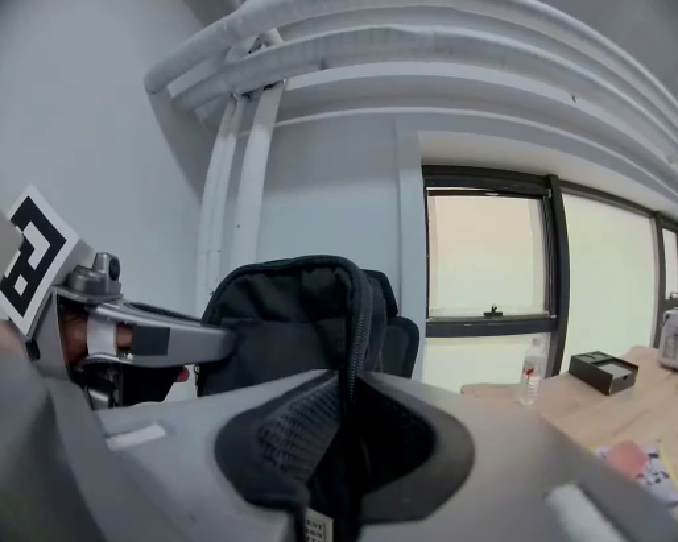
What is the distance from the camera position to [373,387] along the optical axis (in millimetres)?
90

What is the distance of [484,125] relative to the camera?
67.0cm

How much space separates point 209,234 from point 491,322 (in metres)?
1.387

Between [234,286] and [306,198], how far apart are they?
2.510ft

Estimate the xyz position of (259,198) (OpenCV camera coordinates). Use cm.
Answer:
(-29.2, -26.4, 68.6)

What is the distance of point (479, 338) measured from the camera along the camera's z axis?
0.937 meters

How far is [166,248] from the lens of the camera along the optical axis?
0.790 m

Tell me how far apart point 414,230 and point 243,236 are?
62.1cm

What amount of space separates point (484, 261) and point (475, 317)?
31.5cm

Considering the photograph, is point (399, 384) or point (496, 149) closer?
point (399, 384)

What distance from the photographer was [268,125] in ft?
2.253

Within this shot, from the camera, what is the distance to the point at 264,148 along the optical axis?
68.6 cm

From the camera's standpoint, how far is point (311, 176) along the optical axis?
847mm

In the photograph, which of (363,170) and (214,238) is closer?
(214,238)

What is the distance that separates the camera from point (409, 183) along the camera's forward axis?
73.8cm

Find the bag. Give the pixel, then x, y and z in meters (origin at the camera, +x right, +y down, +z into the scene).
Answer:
(301, 327), at (-0.029, 0.043, 0.148)

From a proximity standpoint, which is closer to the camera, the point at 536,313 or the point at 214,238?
the point at 214,238

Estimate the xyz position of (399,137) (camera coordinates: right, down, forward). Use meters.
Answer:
(0.255, -0.584, 0.757)
